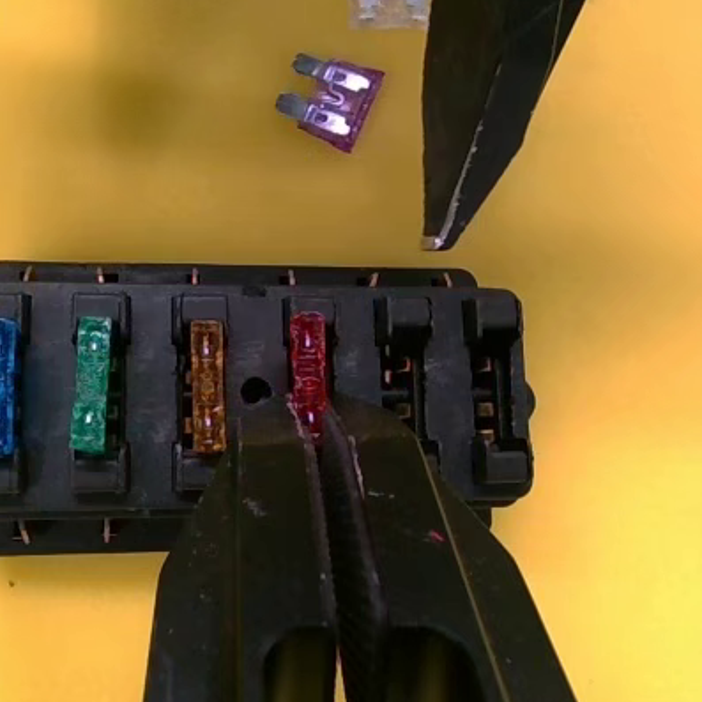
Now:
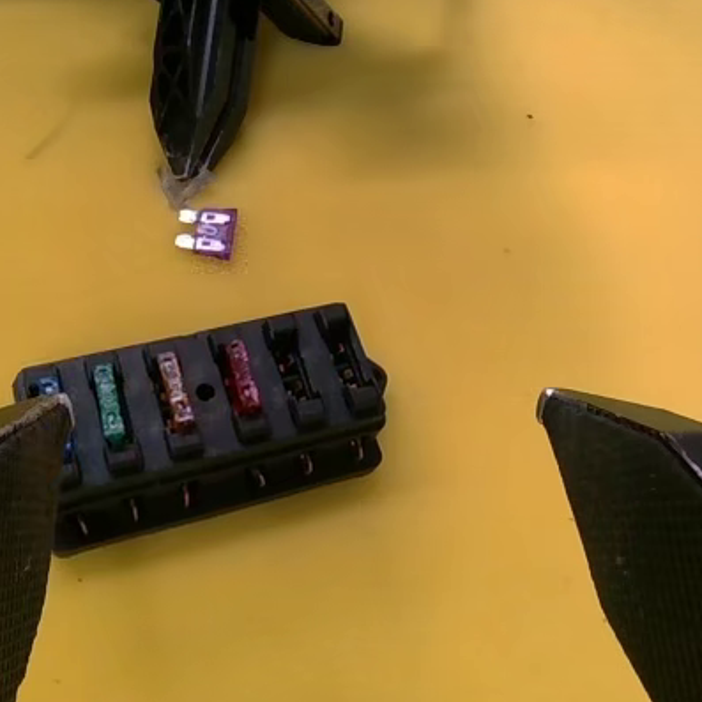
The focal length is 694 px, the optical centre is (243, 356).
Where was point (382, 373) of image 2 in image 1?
[535, 408]
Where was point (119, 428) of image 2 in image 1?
[96, 439]
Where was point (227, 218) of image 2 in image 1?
[364, 84]
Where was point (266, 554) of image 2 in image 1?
hidden
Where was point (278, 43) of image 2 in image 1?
out of view
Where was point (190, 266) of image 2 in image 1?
[288, 147]
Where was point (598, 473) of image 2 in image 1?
on the gripper
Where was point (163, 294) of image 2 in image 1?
[238, 183]
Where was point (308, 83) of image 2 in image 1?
out of view
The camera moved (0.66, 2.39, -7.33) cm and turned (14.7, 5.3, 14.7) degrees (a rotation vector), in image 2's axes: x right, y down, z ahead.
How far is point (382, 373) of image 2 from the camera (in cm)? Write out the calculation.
Match in image 1: (535, 408)
Lens distortion: small
With the camera's turn undone = (535, 408) rotated by (-14.7, -5.3, -14.7) degrees = (499, 517)
Parallax in y = 517 - 373 = 144 px
Pixels from centre = 517 - 356 = 161 px
Depth = (focal length * move down - pixels from centre * move ahead) / parallax = (694 * 2.39 - 161 * (-7.33)) / 144 = (1658.66 - (-1180.13)) / 144 = 2838.79 / 144 = 19.7 cm
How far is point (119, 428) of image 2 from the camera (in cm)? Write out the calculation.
Match in image 1: (96, 439)
Lens distortion: small
With the camera's turn undone = (96, 439) rotated by (-14.7, -5.3, -14.7) degrees = (67, 680)
Parallax in y = 680 - 428 = 252 px
Pixels from centre = 680 - 356 = 324 px
Depth = (focal length * move down - pixels from centre * move ahead) / parallax = (694 * 2.39 - 324 * (-7.33)) / 252 = (1658.66 - (-2374.92)) / 252 = 4033.58 / 252 = 16.0 cm
